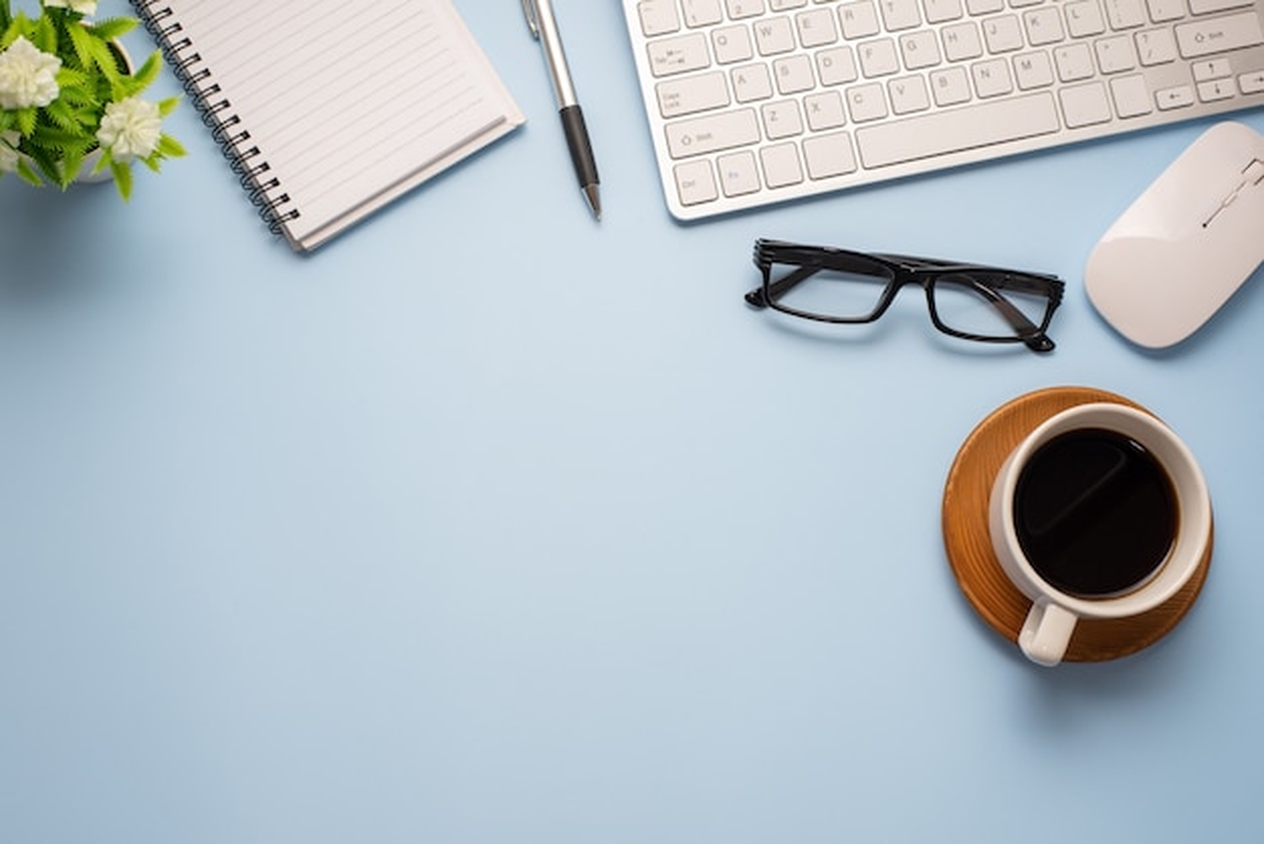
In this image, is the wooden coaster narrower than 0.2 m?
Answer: Yep
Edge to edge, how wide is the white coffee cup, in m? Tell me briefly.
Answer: Maybe 0.089 m.
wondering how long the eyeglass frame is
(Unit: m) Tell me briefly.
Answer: Around 0.139 m, longest side.
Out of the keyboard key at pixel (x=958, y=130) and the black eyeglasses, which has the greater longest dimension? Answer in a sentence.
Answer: The bigger one is the black eyeglasses.
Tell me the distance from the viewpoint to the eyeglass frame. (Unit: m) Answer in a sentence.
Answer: The eyeglass frame sits about 0.778 m away.
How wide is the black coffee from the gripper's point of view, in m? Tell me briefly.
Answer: Somewhere near 0.071 m.
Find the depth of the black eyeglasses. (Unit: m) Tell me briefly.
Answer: 0.790 m or so.
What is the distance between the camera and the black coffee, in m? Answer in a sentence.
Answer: It's roughly 0.729 m from the lens.
